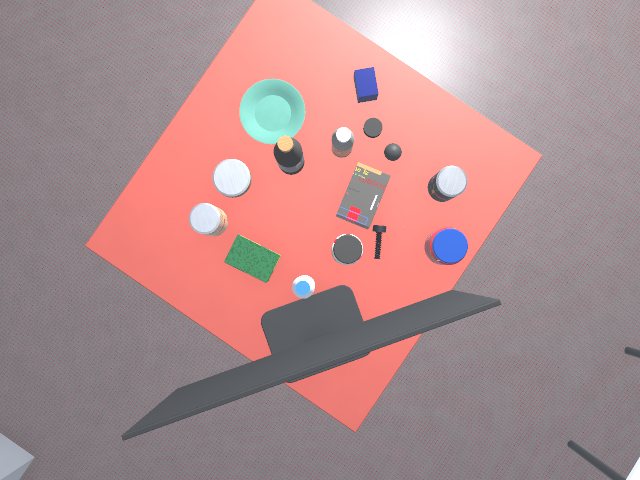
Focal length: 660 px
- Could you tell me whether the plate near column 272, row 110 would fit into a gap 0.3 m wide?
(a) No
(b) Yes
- b
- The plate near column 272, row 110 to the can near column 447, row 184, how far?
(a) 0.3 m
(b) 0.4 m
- b
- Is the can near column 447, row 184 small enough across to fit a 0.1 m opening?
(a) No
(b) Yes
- b
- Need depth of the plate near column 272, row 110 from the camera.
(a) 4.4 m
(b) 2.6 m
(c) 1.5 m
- c
